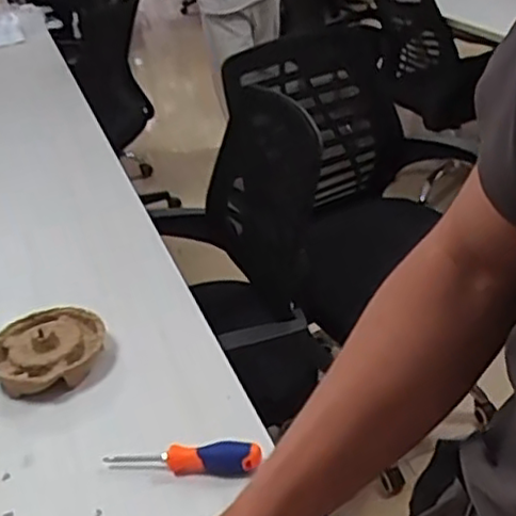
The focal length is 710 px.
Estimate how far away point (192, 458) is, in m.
0.819
